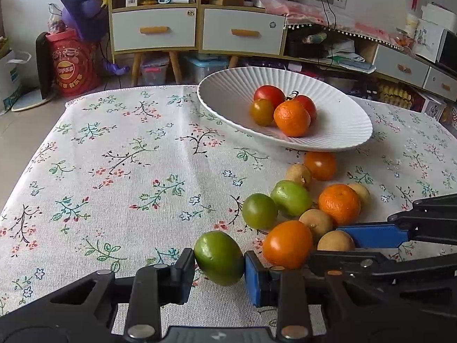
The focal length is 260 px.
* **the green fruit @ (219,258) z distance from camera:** 14.1 centimetres.
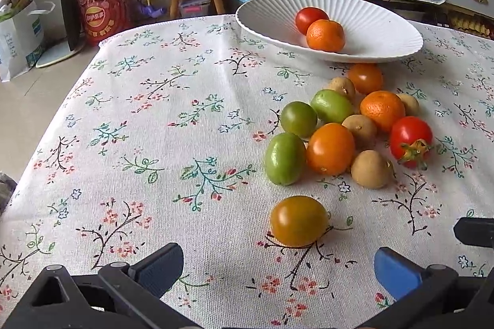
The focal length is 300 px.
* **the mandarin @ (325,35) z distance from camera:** 26.0 centimetres.
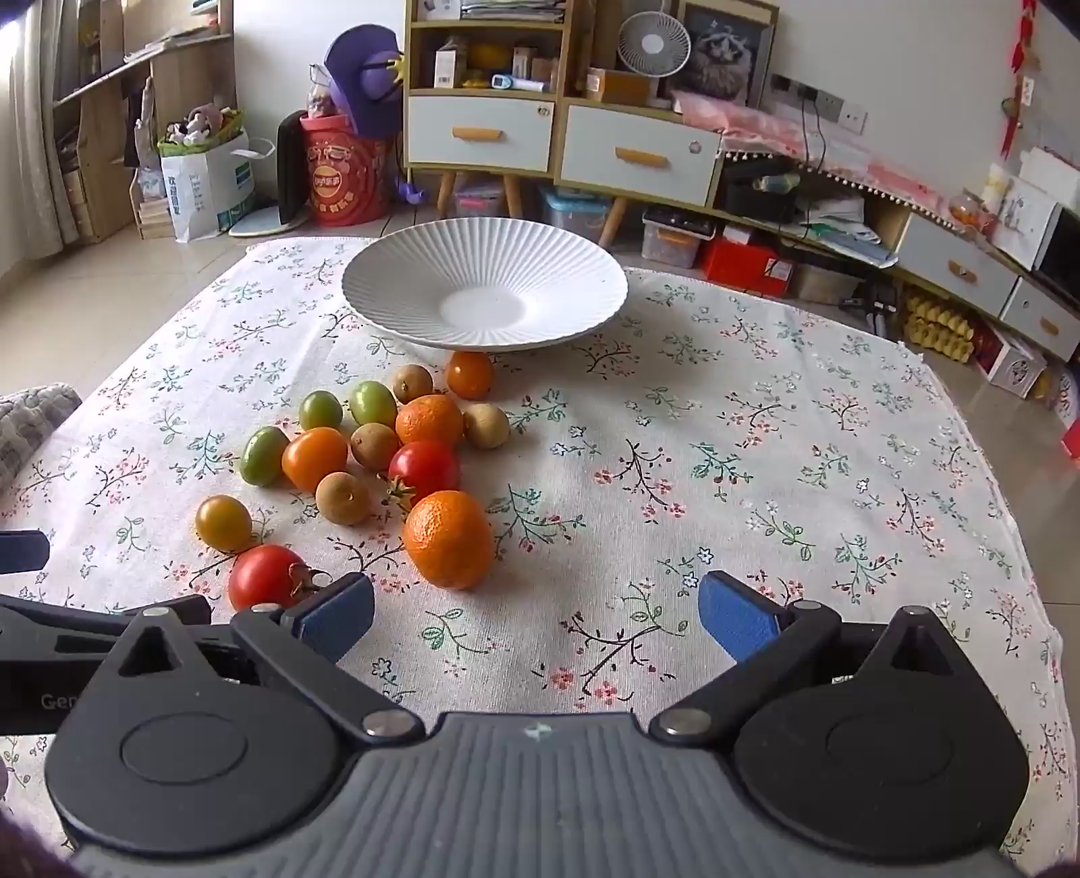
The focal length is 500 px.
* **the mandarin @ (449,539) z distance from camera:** 19.1 centimetres.
